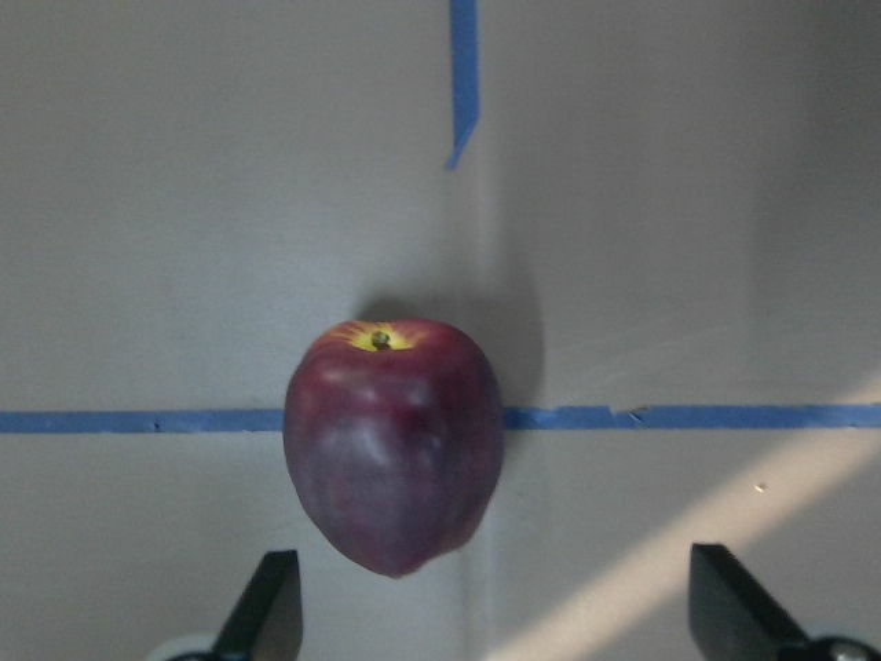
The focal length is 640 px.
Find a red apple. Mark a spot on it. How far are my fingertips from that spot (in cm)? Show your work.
Where the fingertips would meet: pixel (490, 561), depth ≈ 16.0 cm
Red apple: pixel (395, 430), depth ≈ 20.1 cm
Forward = object depth − fingertip depth = 20.1 − 16.0 = 4.1 cm
Right of the fingertips ≈ -2.7 cm
Down from the fingertips ≈ -2.6 cm
Straight-line distance = √(forward² + right² + down²) = √(4.1² + (-2.7)² + (-2.6)²) = 5.6 cm
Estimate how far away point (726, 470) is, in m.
0.258
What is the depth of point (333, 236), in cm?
25.1
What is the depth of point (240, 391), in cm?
26.8
